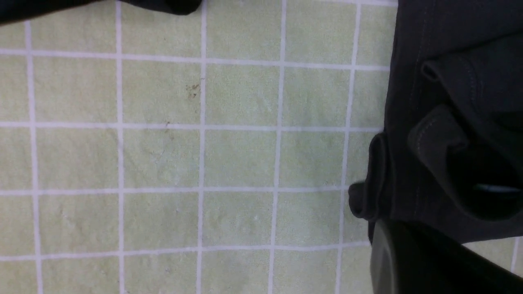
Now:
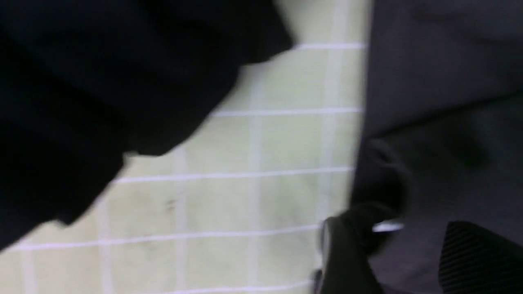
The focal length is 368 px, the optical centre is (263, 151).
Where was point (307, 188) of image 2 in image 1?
[334, 85]
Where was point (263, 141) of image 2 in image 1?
[294, 29]
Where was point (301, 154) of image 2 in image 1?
[331, 47]
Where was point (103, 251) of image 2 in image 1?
[117, 136]
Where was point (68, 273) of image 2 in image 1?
[76, 159]
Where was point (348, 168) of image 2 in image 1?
[378, 68]
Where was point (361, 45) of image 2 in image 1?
out of view
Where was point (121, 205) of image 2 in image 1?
[141, 86]
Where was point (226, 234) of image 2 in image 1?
[249, 128]
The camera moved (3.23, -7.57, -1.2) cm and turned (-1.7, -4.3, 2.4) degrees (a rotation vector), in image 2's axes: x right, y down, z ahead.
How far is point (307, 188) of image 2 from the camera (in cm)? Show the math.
Same point in image 1: (334, 85)
Lens distortion: small
With the camera's turn undone = (334, 85) rotated by (1.7, 4.3, -2.4) degrees = (360, 69)
Disparity in y = 69 - 188 = -119 px
Pixels from centre = 69 - 151 = -82 px
Depth = (focal length * move down - pixels from centre * move ahead) / disparity = (368 * (-7.57) - (-82) * (-1.2)) / (-119) = (-2785.76 - 98.4) / (-119) = -2884.16 / (-119) = 24.2 cm
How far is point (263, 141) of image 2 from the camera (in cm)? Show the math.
Same point in image 1: (294, 29)
Lens distortion: small
With the camera's turn undone = (294, 29) rotated by (1.7, 4.3, -2.4) degrees = (317, 14)
Disparity in y = 14 - 141 = -127 px
Pixels from centre = 14 - 151 = -137 px
Depth = (focal length * move down - pixels from centre * move ahead) / disparity = (368 * (-7.57) - (-137) * (-1.2)) / (-127) = (-2785.76 - 164.4) / (-127) = -2950.16 / (-127) = 23.2 cm
